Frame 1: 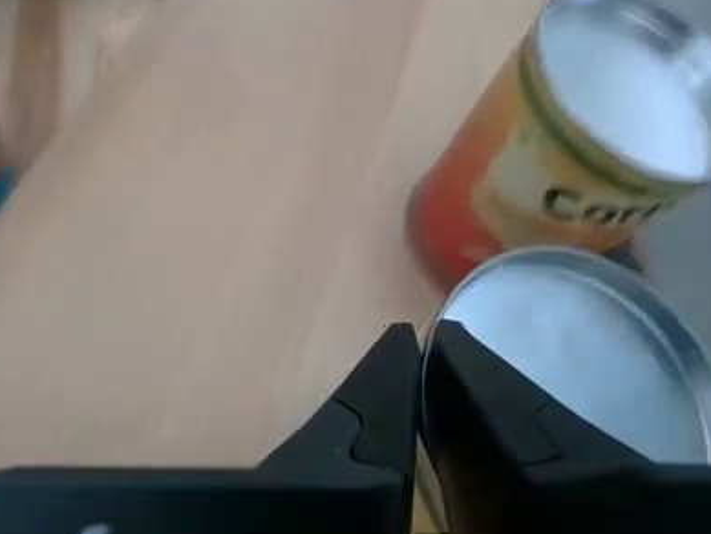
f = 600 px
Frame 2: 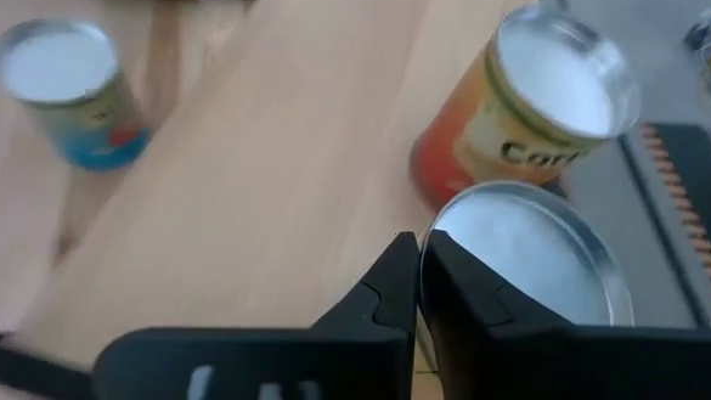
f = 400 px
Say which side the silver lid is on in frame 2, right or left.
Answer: Right.
